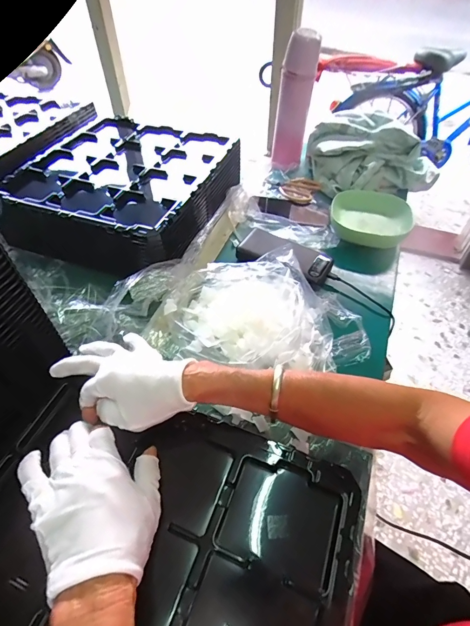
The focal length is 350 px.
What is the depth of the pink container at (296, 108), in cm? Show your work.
Opposite edges: (306, 28), (282, 171)
Real span: about 29.0 cm
Apparent span = sqrt((306 - 282)^2 + (171 - 28)^2) = 145 px
Depth = focal length * real span / apparent span = 350 * 29.0 / 145 = 70.0 cm
